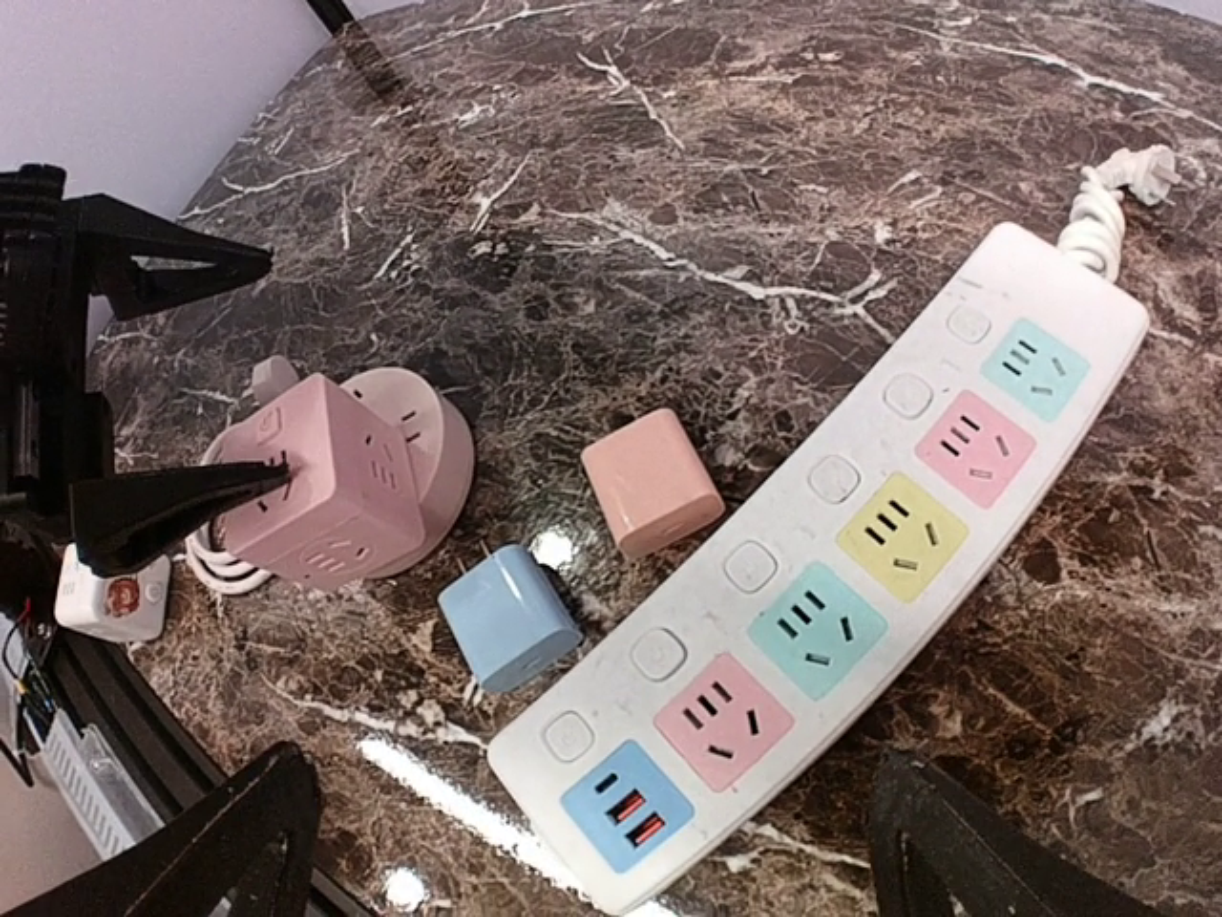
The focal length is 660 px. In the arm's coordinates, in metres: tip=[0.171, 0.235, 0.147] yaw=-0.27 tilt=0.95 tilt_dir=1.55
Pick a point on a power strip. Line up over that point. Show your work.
Power strip: at (841, 554)
Going straight down, the gripper lands at: (711, 776)
Error right in the image ≈ 0.047 m
Error up in the image ≈ 0.067 m
Image right, in the arm's axes = (cos(yaw), sin(yaw)) = (cos(-0.27), sin(-0.27)) = (0.964, -0.267)
Image up, in the arm's axes = (-sin(yaw), cos(yaw)) = (0.267, 0.964)
Move = error right · image right + error up · image up = 0.047 · (0.964, -0.267) + 0.067 · (0.267, 0.964) = (0.063, 0.052) m
Goal = tip + move = (0.171, 0.235) + (0.063, 0.052) = (0.234, 0.287) m
Length of the move = √(0.063² + 0.052²) = 0.082 m
Already lined up (within 0.02 m)? 0.082 ≥ 0.02, so no
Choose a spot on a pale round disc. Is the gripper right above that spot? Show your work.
Pale round disc: at (436, 425)
Going straight down, the gripper lands at: (711, 776)
Error right in the image ≈ -0.113 m
Error up in the image ≈ 0.145 m
Image right, in the arm's axes = (cos(yaw), sin(yaw)) = (cos(-0.27), sin(-0.27)) = (0.964, -0.267)
Image up, in the arm's axes = (-sin(yaw), cos(yaw)) = (0.267, 0.964)
Move = error right · image right + error up · image up = -0.113 · (0.964, -0.267) + 0.145 · (0.267, 0.964) = (-0.070, 0.170) m
Goal = tip + move = (0.171, 0.235) + (-0.070, 0.170) = (0.101, 0.405) m
Length of the move = √((-0.070)² + 0.170²) = 0.184 m
Lined up (within 0.02 m)? 0.184 ≥ 0.02, so no
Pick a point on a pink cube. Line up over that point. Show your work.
Pink cube: at (325, 478)
Going straight down, the gripper lands at: (711, 776)
Error right in the image ≈ -0.119 m
Error up in the image ≈ 0.096 m
Image right, in the arm's axes = (cos(yaw), sin(yaw)) = (cos(-0.27), sin(-0.27)) = (0.964, -0.267)
Image up, in the arm's axes = (-sin(yaw), cos(yaw)) = (0.267, 0.964)
Move = error right · image right + error up · image up = -0.119 · (0.964, -0.267) + 0.096 · (0.267, 0.964) = (-0.089, 0.124) m
Goal = tip + move = (0.171, 0.235) + (-0.089, 0.124) = (0.082, 0.359) m
Length of the move = √((-0.089)² + 0.124²) = 0.153 m
Already lined up (within 0.02 m)? 0.153 ≥ 0.02, so no
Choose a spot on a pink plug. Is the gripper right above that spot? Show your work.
Pink plug: at (652, 482)
Going straight down, the gripper lands at: (711, 776)
Error right in the image ≈ -0.017 m
Error up in the image ≈ 0.105 m
Image right, in the arm's axes = (cos(yaw), sin(yaw)) = (cos(-0.27), sin(-0.27)) = (0.964, -0.267)
Image up, in the arm's axes = (-sin(yaw), cos(yaw)) = (0.267, 0.964)
Move = error right · image right + error up · image up = -0.017 · (0.964, -0.267) + 0.105 · (0.267, 0.964) = (0.012, 0.106) m
Goal = tip + move = (0.171, 0.235) + (0.012, 0.106) = (0.183, 0.341) m
Length of the move = √(0.012² + 0.106²) = 0.107 m
Lined up (within 0.02 m)? 0.107 ≥ 0.02, so no
